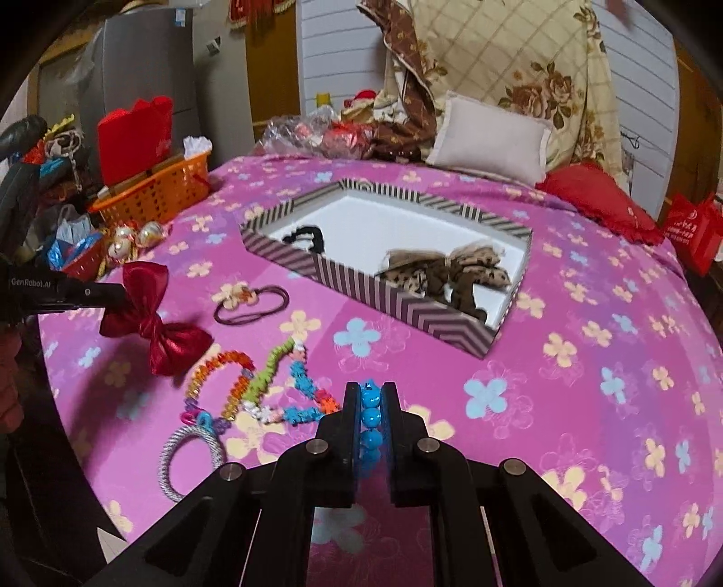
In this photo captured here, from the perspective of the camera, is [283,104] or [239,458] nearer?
[239,458]

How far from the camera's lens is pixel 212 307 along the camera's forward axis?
27.0 cm

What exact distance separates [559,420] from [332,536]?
0.182 metres

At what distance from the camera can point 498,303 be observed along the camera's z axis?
262mm

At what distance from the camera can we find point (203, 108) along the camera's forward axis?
1.150m

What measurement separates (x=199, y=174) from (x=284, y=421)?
633 millimetres

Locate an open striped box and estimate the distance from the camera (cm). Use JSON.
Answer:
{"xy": [406, 309], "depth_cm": 23.2}

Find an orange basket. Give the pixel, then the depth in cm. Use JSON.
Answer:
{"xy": [158, 198], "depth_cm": 44.4}

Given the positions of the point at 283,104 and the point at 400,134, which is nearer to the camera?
the point at 400,134

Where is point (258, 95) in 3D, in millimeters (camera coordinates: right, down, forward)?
(-562, -1200, 1039)

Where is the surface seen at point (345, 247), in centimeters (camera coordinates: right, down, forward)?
(-2.3, -9.3, 34.2)

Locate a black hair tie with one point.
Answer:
(307, 231)

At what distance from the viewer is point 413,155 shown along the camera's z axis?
836 millimetres

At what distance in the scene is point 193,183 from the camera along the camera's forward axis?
1.681 feet

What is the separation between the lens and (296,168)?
0.692 metres

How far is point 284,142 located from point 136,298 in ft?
2.814

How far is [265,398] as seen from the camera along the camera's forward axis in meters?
0.194

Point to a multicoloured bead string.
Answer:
(253, 384)

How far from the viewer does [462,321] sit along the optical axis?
0.202m

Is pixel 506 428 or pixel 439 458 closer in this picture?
pixel 439 458

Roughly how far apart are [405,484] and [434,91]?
1.172 metres

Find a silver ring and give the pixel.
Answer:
(180, 456)

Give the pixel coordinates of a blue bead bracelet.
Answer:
(371,422)
